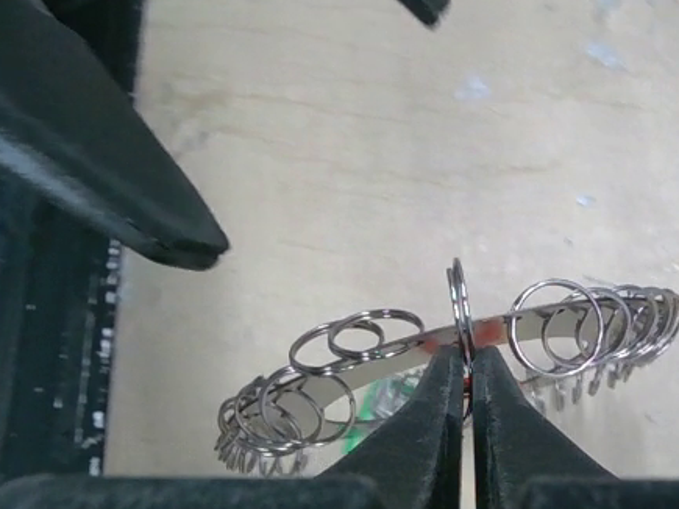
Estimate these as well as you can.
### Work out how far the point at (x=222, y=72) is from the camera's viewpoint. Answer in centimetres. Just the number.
38.6

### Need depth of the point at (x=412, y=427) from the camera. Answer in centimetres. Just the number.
9.6

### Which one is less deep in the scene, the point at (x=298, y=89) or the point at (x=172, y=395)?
point at (x=172, y=395)

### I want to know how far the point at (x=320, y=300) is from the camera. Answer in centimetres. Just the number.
32.0

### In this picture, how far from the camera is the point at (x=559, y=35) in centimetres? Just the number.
34.9

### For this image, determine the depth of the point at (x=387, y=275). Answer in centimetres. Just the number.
31.8

